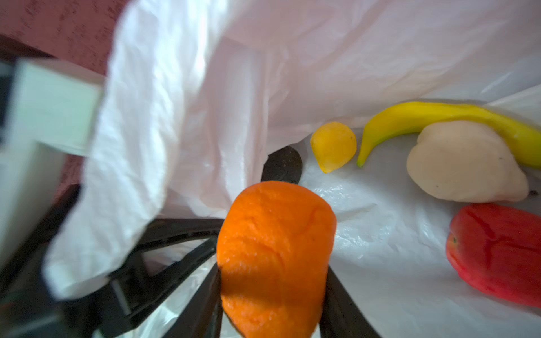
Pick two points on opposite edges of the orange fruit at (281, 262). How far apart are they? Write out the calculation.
Actual span ≈ 5.0 cm
Edge pixels: (217, 251), (327, 270)
Span in the image = √((327 - 217)² + (270 - 251)²) = 112 px
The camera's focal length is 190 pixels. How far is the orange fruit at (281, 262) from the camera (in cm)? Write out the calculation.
Depth = focal length · actual span / span in the image = 190 · 5.0 / 112 = 8.5 cm
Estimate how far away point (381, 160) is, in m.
0.233
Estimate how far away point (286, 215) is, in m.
0.083
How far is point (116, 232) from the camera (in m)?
0.066
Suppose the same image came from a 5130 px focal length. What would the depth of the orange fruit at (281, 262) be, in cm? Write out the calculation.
Depth = focal length · actual span / span in the image = 5130 · 5.0 / 112 = 229.0 cm
